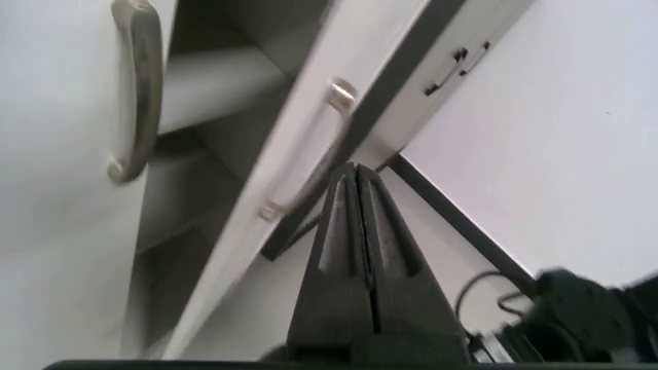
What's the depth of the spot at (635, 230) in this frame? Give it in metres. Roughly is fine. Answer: It's 0.97 m away.
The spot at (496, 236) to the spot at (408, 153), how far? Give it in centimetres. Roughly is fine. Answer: Best guess: 44 cm.
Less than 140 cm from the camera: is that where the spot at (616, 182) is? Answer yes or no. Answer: yes
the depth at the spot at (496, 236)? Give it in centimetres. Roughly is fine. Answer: It's about 120 cm away.
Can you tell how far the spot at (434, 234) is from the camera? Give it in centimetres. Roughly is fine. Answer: 121 cm, roughly.
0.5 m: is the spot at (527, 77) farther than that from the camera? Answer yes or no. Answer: yes
